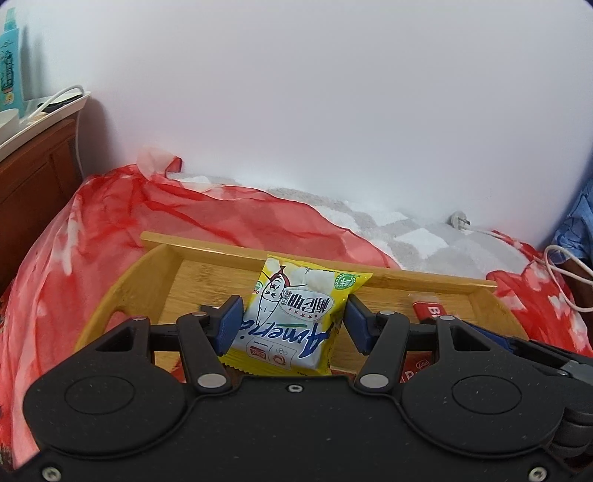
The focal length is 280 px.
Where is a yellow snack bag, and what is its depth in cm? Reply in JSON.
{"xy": [293, 315], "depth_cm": 13.4}
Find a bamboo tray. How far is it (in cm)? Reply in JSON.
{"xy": [180, 275], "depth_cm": 21.8}
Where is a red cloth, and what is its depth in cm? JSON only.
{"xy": [91, 241], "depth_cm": 23.8}
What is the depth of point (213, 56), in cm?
29.6
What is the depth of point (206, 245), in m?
0.229
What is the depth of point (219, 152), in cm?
38.7
